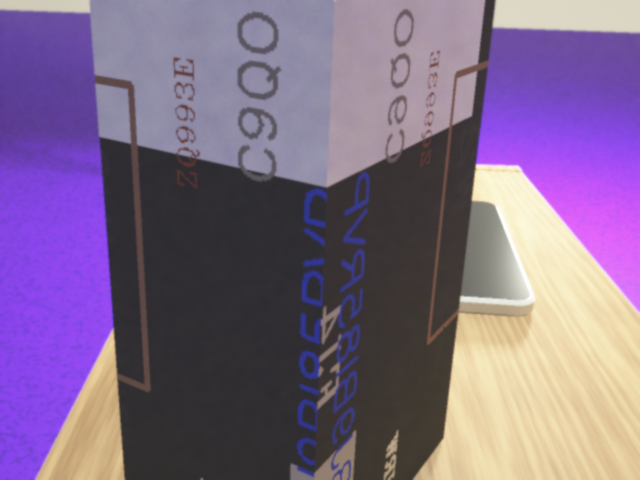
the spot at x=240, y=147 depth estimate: 15.5 cm
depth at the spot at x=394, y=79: 16.2 cm
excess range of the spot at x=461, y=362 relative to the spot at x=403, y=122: 13.6 cm
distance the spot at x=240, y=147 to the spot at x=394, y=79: 3.6 cm
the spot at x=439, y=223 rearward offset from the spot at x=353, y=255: 4.3 cm
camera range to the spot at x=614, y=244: 146.8 cm
